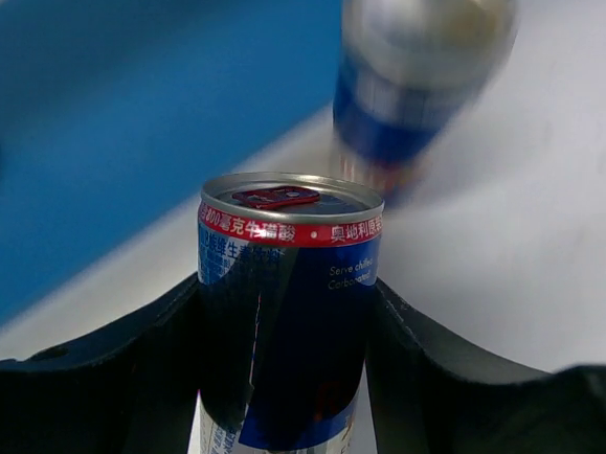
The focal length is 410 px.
- the spot at pixel (206, 301) z distance from camera: 11.4 cm
- the spot at pixel (433, 341)/the spot at pixel (524, 229) farther from lens: the spot at pixel (524, 229)
- depth at the spot at pixel (127, 63): 25.5 cm
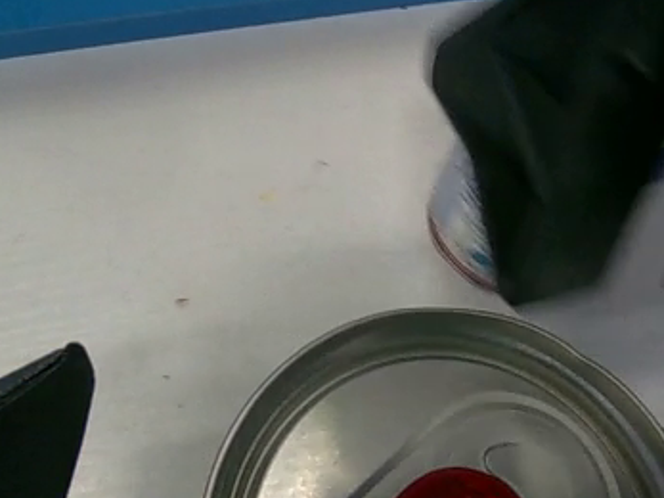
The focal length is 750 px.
- the spot at pixel (276, 232) z distance from camera: 23.5 cm
- the spot at pixel (307, 119)/the spot at pixel (175, 387) farther from lens: the spot at pixel (307, 119)
- depth at the spot at pixel (376, 274): 23.3 cm
